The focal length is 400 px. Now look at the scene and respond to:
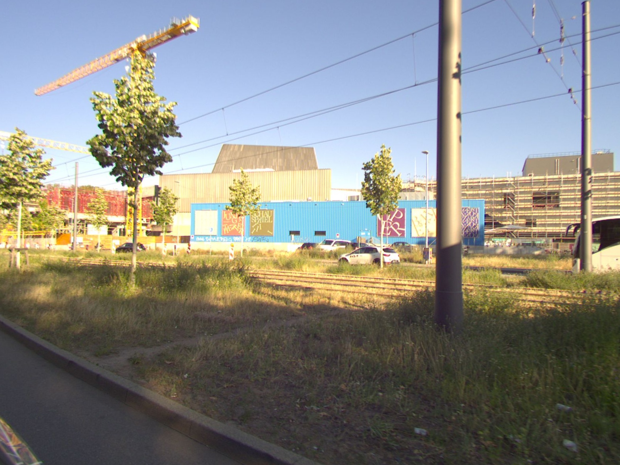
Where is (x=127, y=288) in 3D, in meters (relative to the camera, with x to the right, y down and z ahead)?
(-4.58, 1.38, 10.02)

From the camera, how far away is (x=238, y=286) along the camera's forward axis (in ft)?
33.5

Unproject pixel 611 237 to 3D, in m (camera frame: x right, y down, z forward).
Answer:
(14.93, 0.23, 19.36)

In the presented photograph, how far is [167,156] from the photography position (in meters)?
10.1

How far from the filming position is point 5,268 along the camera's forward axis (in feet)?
55.6

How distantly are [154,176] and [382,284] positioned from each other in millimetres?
7798

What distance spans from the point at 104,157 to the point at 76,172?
39011 millimetres

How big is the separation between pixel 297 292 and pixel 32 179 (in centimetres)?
1374

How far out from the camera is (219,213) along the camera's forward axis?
6944 centimetres

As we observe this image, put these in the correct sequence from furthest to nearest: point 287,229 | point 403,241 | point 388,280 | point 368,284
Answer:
point 287,229 → point 403,241 → point 388,280 → point 368,284

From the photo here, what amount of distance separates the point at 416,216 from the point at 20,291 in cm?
5550

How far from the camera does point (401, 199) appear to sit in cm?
1971

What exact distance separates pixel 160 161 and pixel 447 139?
7376mm

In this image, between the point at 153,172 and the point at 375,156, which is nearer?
the point at 153,172

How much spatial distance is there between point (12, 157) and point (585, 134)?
22.5 metres

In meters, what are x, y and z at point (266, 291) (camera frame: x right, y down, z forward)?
(-1.18, 1.58, 10.79)

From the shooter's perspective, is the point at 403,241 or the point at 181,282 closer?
the point at 181,282

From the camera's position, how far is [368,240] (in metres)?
62.3

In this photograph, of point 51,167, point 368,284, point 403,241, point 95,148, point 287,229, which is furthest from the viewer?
point 287,229

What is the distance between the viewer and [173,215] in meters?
32.4

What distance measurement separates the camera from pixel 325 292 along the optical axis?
10.5 metres

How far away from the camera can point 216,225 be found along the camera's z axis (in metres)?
69.4

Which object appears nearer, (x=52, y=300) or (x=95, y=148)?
(x=52, y=300)
